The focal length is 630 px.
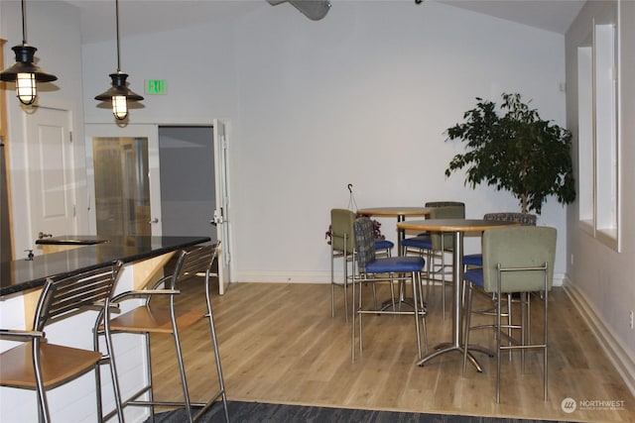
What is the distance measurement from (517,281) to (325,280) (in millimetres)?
4235

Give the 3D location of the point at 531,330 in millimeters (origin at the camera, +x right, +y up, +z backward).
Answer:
(1789, -996, -5258)

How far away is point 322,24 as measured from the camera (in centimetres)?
776

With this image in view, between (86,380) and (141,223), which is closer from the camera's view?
(86,380)

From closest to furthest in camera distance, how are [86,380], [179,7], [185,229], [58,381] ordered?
[58,381]
[86,380]
[179,7]
[185,229]

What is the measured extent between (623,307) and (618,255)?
1.25 feet

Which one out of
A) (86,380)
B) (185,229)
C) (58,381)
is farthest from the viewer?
(185,229)

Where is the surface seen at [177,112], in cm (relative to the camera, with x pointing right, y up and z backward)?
(-174, 123, -778)

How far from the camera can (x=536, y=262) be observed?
3.79 meters

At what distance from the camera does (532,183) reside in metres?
6.45

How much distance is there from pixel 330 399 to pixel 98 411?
4.89 feet

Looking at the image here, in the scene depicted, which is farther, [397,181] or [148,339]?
[397,181]

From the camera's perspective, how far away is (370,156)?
7.72 metres

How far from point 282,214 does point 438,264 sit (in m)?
2.11

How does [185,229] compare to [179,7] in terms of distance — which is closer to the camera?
[179,7]

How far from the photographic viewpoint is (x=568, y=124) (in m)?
7.02

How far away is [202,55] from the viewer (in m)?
7.81

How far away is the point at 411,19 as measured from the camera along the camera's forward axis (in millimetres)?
7535

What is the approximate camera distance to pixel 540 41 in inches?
284

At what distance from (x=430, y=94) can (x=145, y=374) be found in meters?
5.14

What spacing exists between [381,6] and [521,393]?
206 inches

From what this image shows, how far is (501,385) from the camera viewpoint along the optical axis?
3.96 meters

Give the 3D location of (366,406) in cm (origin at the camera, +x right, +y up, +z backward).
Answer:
(29, -115, -369)
